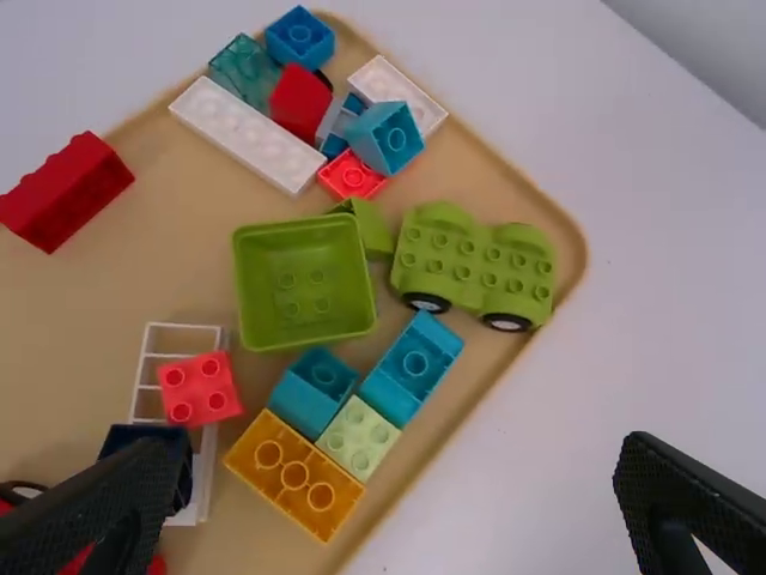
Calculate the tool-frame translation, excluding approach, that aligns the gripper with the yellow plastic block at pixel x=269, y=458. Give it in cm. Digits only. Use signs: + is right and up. [-6.1, -10.0]
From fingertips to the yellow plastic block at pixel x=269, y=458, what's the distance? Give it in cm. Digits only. 15.3
